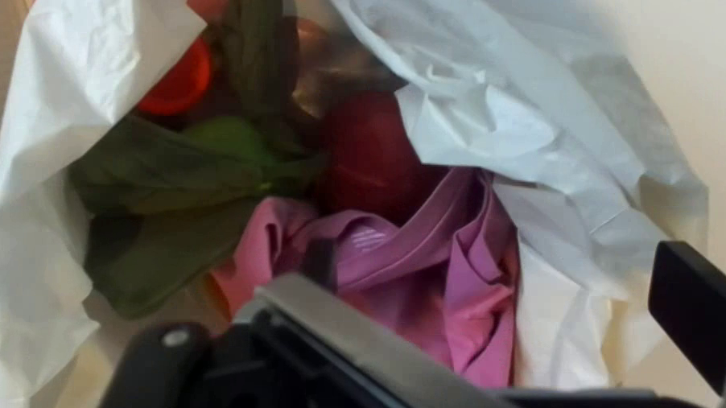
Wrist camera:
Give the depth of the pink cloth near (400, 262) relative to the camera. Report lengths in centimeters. Somewhere near 29.1 cm.
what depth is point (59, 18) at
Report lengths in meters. Approximately 0.241 m.
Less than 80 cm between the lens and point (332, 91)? yep
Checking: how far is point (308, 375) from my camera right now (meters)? About 0.099 m.
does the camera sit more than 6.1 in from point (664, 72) yep
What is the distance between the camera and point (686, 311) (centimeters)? Roughly 14.4 cm from the viewpoint.
